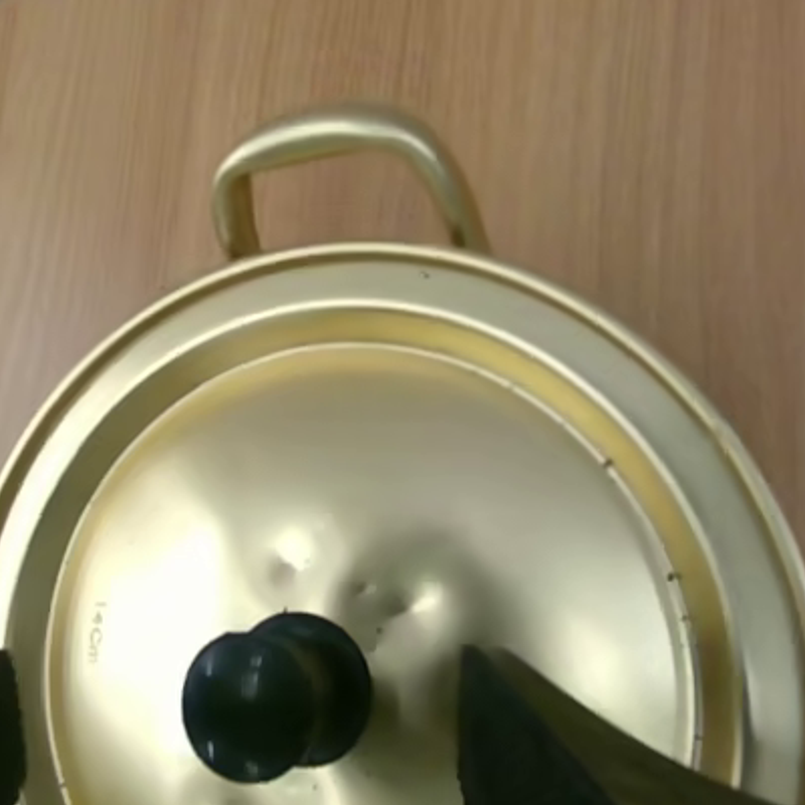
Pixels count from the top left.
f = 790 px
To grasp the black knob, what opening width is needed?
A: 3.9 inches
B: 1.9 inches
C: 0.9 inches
C
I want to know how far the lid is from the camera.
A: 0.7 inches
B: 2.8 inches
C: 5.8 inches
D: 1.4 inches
C
